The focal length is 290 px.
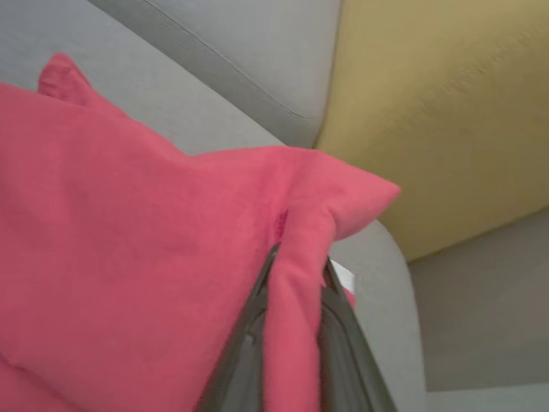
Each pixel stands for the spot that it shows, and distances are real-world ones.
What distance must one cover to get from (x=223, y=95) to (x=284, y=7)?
0.311 metres

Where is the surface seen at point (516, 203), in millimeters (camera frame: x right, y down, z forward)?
(369, -6, 414)

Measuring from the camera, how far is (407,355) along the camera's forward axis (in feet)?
1.002

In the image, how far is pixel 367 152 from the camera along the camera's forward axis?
0.428m

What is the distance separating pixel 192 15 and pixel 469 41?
1.164 feet

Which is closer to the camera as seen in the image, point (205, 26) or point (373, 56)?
point (205, 26)

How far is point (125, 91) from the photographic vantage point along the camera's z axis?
246mm

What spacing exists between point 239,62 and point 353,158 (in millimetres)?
216

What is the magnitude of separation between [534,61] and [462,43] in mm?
81

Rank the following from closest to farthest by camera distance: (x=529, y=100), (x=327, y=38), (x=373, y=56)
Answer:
(x=529, y=100) < (x=373, y=56) < (x=327, y=38)

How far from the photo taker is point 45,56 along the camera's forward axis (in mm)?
217

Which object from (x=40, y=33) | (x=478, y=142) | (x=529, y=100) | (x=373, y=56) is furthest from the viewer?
(x=373, y=56)

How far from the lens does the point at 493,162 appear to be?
0.373m

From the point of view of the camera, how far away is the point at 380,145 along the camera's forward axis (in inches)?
16.28

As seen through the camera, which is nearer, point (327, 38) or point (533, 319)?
point (533, 319)

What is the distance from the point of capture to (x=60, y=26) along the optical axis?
0.804 feet

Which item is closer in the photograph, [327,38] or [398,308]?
[398,308]

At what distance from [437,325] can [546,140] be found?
328 millimetres

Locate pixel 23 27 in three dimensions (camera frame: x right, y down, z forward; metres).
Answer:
(-0.180, -0.128, 0.220)

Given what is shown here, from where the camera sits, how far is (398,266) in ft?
1.324

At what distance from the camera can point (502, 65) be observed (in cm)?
31.6

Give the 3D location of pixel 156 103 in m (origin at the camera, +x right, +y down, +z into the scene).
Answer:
(-0.100, -0.087, 0.261)
